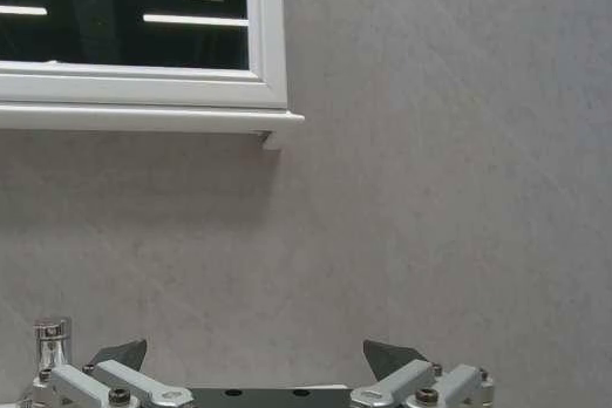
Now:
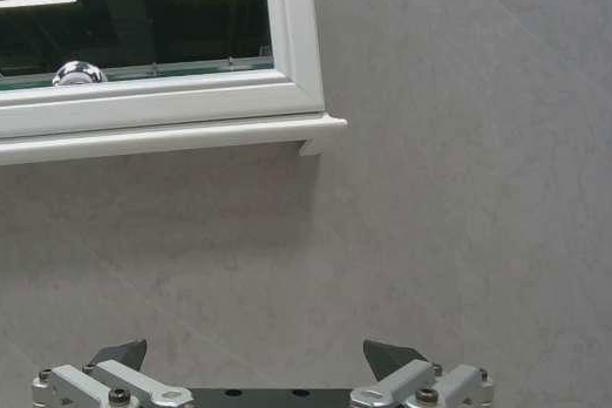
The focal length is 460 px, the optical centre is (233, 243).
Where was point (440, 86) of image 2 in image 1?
[380, 104]
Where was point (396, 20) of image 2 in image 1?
[349, 48]
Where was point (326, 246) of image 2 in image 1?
[280, 226]
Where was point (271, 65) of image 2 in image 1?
[245, 66]
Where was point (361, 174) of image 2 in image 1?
[313, 169]
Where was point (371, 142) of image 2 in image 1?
[322, 143]
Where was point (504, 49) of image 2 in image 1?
[431, 81]
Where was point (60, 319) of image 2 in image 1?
[42, 271]
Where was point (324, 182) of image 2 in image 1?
[282, 172]
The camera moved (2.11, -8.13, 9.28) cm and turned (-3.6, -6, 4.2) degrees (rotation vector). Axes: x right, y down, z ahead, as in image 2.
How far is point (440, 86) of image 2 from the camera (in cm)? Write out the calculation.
Same point in image 1: (380, 104)
Lens distortion: small
With the camera's turn undone = (380, 104) rotated by (3.6, 6, -4.2) degrees = (427, 53)
Shift in y = 53 - 86 = -33 px
Pixels from centre = 53 - 243 = -190 px
Depth = (focal length * move down - pixels from centre * move ahead) / shift = (460 * (-8.13) - (-190) * 9.28) / (-33) = (-3739.8 - (-1763.2)) / (-33) = -1976.6 / (-33) = 59.9 cm
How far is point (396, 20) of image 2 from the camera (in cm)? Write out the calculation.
Same point in image 1: (349, 48)
Lens distortion: small
With the camera's turn undone = (349, 48) rotated by (3.6, 6, -4.2) degrees = (389, -4)
Shift in y = -4 - 20 = -24 px
Pixels from centre = -4 - 243 = -247 px
Depth = (focal length * move down - pixels from centre * move ahead) / shift = (460 * (-8.13) - (-247) * 9.28) / (-24) = (-3739.8 - (-2292.16)) / (-24) = -1447.64 / (-24) = 60.3 cm
